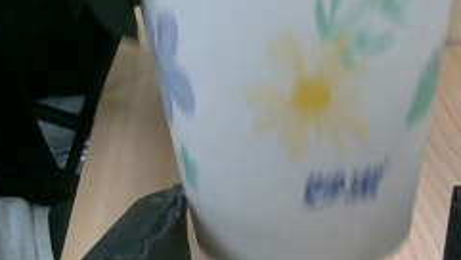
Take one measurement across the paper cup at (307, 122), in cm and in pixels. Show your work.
Physical span ≈ 5.4 cm
Edges: (169, 122), (427, 122)
Span in the image = 427 - 169 = 258 px
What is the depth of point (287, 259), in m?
0.094
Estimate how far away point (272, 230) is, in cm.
9.0
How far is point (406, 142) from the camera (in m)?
0.085
